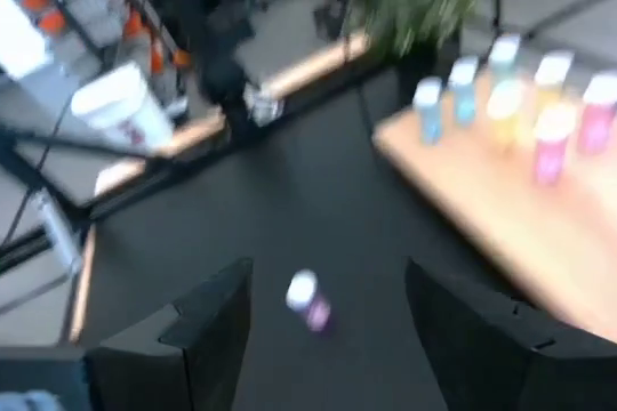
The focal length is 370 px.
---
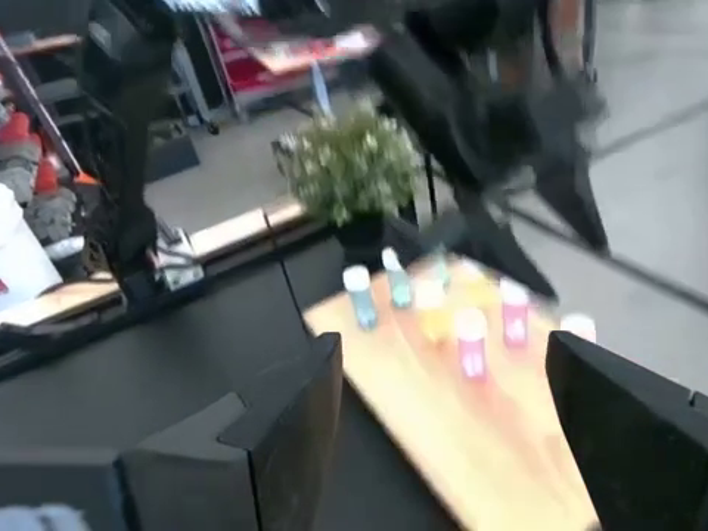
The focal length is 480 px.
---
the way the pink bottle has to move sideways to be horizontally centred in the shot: left.
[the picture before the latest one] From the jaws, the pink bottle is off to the right as seen in the photo.
